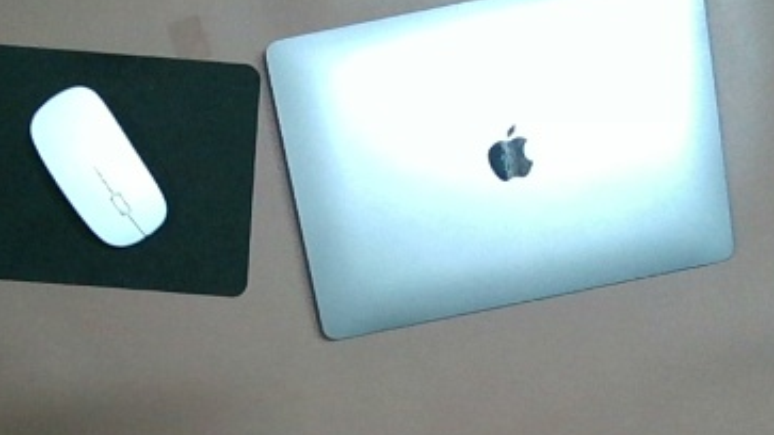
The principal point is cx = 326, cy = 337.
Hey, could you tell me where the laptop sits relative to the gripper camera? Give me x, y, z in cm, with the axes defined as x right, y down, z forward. 13.1, -13.3, 58.0
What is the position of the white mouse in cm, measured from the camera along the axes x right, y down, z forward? -16.6, -13.2, 55.7
